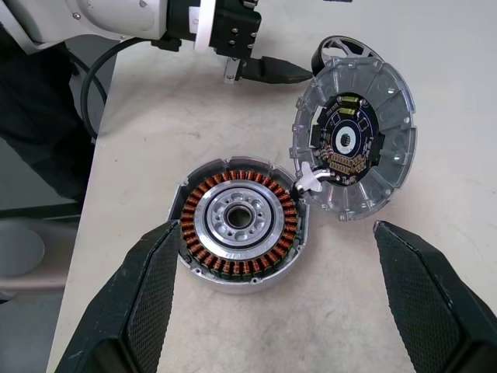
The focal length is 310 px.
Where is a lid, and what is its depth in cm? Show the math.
Pixel: (352, 148)
Edge pixels: (327, 210), (380, 57)
Size in the image = √((380 − 327)² + (210 − 57)²) = 162 px
True size ≈ 8.3 cm
Depth = focal length × true size ÷ size in the image = 310 × 8.3 ÷ 162 = 15.9 cm
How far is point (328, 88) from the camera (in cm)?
17.2
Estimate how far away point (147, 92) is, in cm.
30.3
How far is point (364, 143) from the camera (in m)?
0.155
